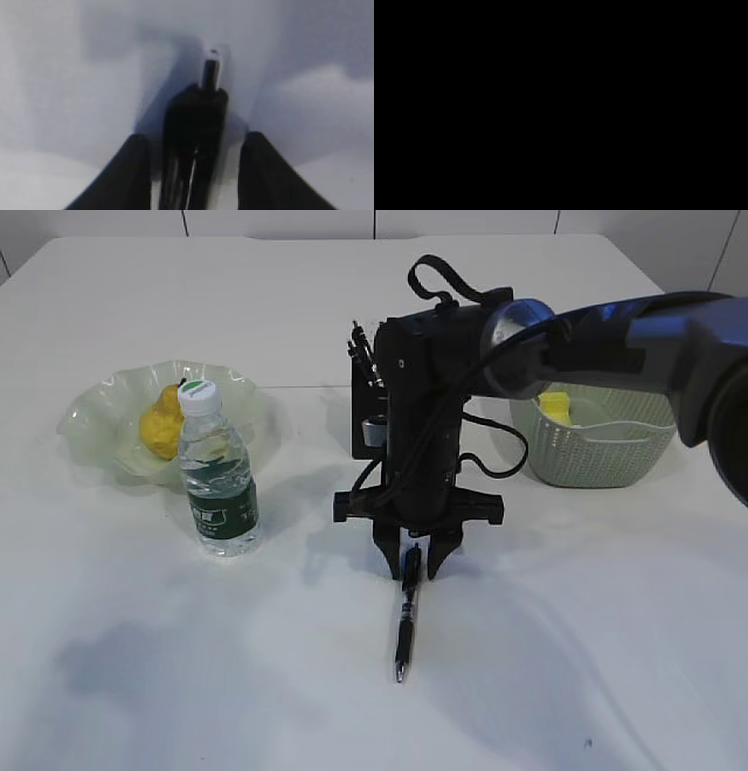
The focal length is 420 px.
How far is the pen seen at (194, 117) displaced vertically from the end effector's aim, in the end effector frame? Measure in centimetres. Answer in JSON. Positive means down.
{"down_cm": -1.5}

